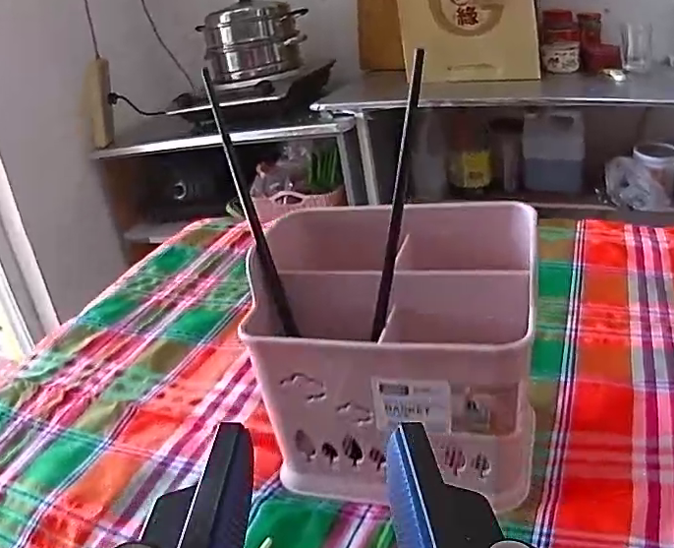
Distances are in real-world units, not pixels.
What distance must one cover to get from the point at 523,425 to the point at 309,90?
132.6cm

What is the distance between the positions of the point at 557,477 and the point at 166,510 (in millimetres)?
285

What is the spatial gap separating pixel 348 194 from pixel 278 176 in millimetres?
197

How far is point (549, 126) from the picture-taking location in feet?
4.66

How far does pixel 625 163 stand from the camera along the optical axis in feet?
4.55

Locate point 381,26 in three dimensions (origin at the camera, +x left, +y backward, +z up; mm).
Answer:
(-124, -1534, 666)

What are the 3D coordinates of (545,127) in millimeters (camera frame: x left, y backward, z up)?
(-523, -1423, 367)

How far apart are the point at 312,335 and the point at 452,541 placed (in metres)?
0.26

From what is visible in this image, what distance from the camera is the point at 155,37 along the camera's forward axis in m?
1.67

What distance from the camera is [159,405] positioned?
0.43 metres

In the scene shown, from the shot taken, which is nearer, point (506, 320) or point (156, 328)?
point (506, 320)

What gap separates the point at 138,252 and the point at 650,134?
145.6 centimetres

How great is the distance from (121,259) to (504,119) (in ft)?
3.65

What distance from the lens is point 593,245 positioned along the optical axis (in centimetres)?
55.0

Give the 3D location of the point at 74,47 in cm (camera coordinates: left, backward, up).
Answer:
(68.0, -139.7, 59.5)

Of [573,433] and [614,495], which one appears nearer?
[614,495]

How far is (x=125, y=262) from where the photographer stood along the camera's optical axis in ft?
5.44

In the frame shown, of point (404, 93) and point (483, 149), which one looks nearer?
point (404, 93)

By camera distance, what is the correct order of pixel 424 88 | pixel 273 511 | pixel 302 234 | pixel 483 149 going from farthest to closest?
1. pixel 483 149
2. pixel 424 88
3. pixel 302 234
4. pixel 273 511

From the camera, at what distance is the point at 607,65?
1.32 meters

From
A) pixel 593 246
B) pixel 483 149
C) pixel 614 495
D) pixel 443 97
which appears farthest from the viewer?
pixel 483 149

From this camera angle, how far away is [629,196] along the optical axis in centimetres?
138.4

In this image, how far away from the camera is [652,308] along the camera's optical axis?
44.9cm
